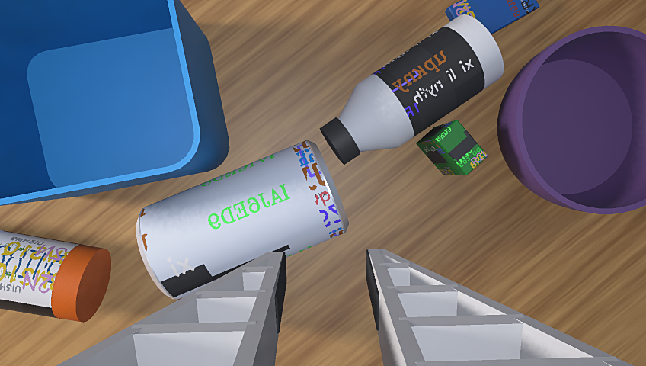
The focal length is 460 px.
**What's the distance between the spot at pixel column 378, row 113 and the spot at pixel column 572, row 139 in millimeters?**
158 mm.

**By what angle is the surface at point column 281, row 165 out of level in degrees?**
46°.

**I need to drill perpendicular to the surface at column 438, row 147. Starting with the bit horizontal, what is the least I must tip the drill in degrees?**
1°.

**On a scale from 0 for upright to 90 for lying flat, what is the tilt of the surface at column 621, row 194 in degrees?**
7°.

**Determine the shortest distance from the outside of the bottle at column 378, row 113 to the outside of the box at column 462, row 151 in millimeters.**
4 mm.

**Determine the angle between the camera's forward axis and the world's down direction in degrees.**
3°.

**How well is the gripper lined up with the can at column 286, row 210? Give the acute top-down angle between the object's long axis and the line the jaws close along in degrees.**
21°.

